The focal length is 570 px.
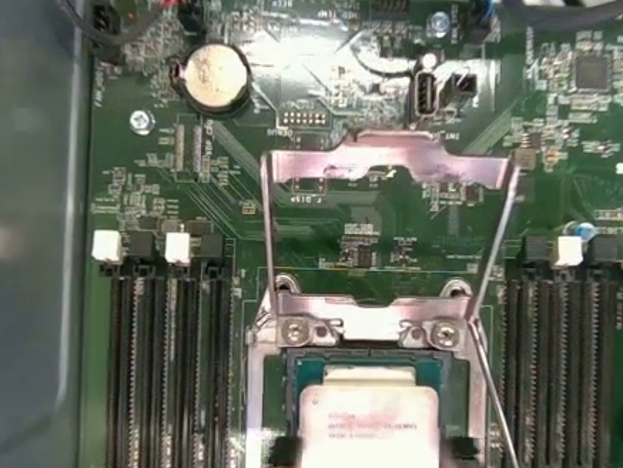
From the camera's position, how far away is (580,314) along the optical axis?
0.572 ft

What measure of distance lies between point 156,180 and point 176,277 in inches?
1.26

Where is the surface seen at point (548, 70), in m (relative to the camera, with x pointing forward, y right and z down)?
(0.181, 0.078, -0.054)

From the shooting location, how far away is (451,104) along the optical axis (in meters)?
0.182

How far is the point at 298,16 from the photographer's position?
18.4cm

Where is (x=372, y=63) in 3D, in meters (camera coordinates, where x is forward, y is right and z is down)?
(0.182, 0.020, -0.055)

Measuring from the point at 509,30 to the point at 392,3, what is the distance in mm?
40

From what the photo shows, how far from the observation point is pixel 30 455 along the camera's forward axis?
156 mm

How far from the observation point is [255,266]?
0.592ft

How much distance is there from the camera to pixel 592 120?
7.08 inches

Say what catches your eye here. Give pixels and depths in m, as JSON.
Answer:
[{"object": "motherboard", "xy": [605, 177], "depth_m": 0.179}, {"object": "cpu cover", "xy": [391, 163], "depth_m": 0.180}]

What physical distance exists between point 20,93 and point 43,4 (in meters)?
0.028

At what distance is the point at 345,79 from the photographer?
182 mm

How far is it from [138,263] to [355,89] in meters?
0.086

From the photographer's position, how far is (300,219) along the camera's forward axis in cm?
18.1
